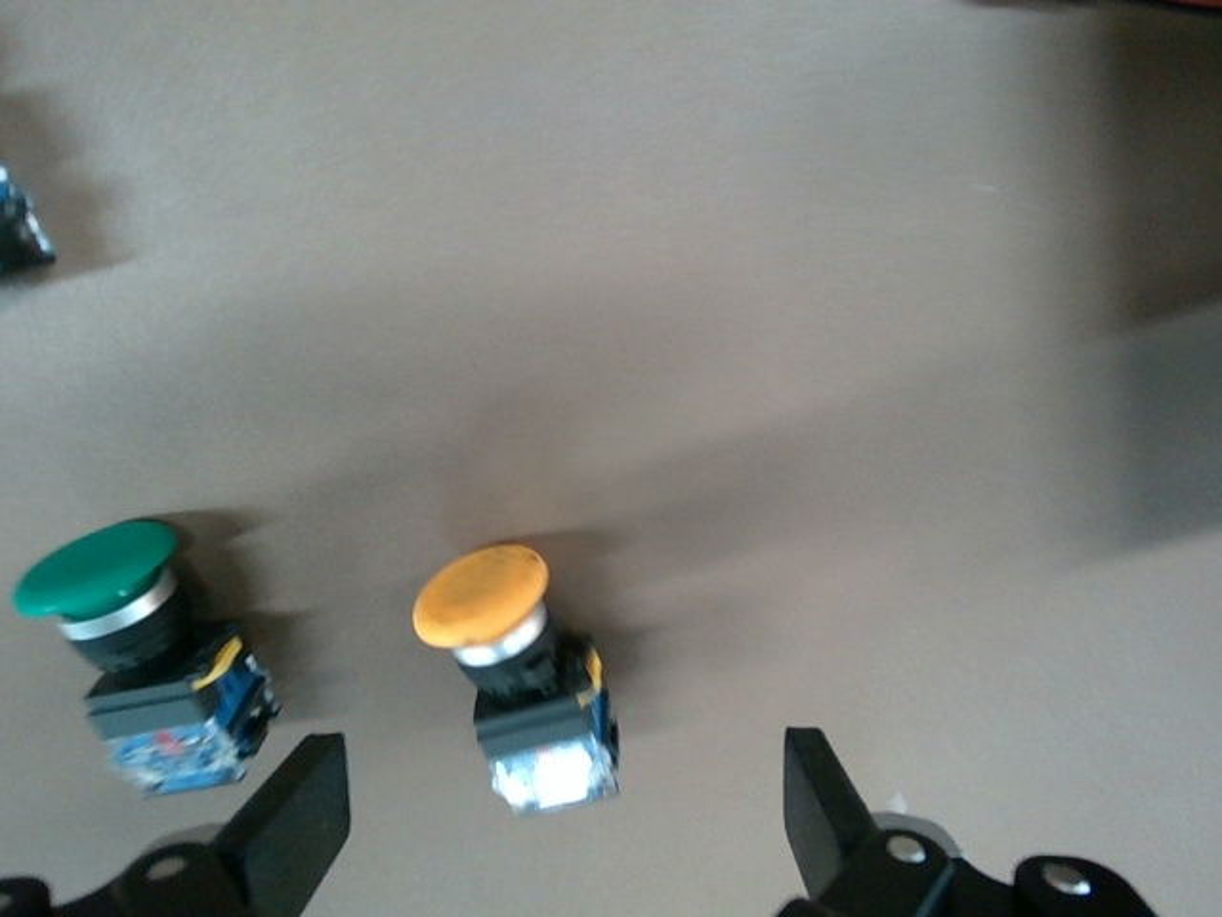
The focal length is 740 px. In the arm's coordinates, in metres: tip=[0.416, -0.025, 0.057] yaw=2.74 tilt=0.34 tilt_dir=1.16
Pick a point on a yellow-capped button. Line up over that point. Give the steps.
Yellow-capped button: pixel (489, 591)
Spot straight below the gripper: (582, 583)
Gap right in the picture: about -0.024 m
Gap up in the picture: about 0.013 m
Picture right, in the arm's axes = (cos(yaw), sin(yaw)) = (cos(2.74), sin(2.74)) = (-0.920, 0.391)
Picture up, in the arm's axes = (-sin(yaw), cos(yaw)) = (-0.391, -0.920)
Move = gap right * picture right + gap up * picture up = -0.024 * (-0.920, 0.391) + 0.013 * (-0.391, -0.920) = (0.017, -0.021) m
New position = tip + move = (0.416, -0.025) + (0.017, -0.021) = (0.433, -0.046) m
Length of the move = sqrt(0.017^2 + (-0.021)^2) = 0.027 m
Lined up to begin with (within 0.02 m)? 0.027 >= 0.02, so no
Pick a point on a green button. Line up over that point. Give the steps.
Green button: pixel (96, 574)
Spot straight below the gripper: (582, 583)
Gap right in the picture: about -0.129 m
Gap up in the picture: about 0.019 m
Picture right, in the arm's axes = (cos(yaw), sin(yaw)) = (cos(2.74), sin(2.74)) = (-0.920, 0.391)
Picture up, in the arm's axes = (-sin(yaw), cos(yaw)) = (-0.391, -0.920)
Move = gap right * picture right + gap up * picture up = -0.129 * (-0.920, 0.391) + 0.019 * (-0.391, -0.920) = (0.111, -0.068) m
New position = tip + move = (0.416, -0.025) + (0.111, -0.068) = (0.527, -0.093) m
Length of the move = sqrt(0.111^2 + (-0.068)^2) = 0.130 m
Lined up to begin with (within 0.02 m)? 0.130 >= 0.02, so no
